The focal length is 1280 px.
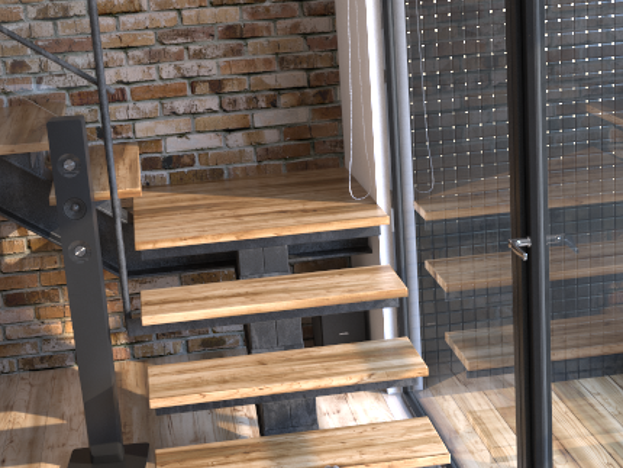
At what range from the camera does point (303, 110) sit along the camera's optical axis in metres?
5.26

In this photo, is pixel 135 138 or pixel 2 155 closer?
pixel 2 155

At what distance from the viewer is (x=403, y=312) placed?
4725 millimetres

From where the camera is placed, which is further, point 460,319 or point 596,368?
point 460,319

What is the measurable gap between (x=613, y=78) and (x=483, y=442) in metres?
1.55

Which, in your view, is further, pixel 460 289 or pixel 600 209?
pixel 460 289

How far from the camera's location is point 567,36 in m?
2.68

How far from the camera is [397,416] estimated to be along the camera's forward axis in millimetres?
4634

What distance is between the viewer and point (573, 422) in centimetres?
290

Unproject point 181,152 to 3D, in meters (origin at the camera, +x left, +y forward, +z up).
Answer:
(0.53, 5.23, 0.33)

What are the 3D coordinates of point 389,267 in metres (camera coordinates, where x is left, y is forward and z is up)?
(-0.27, 4.52, -0.12)

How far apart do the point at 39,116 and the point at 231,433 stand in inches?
53.9

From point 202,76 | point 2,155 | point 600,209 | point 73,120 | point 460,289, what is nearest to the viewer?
point 600,209

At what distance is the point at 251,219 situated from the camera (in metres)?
4.56

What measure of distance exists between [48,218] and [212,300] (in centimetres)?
83

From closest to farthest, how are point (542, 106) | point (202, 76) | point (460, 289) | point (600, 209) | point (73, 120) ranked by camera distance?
1. point (600, 209)
2. point (542, 106)
3. point (460, 289)
4. point (73, 120)
5. point (202, 76)

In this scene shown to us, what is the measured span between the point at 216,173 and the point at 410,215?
113 cm

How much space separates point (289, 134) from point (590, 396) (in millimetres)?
2714

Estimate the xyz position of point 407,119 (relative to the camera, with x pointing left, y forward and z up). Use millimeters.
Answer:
(-323, 4307, 382)

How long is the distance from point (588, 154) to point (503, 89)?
0.55m

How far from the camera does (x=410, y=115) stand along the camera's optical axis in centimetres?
425

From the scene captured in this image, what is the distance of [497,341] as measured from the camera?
135 inches

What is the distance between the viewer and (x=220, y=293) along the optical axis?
4360mm
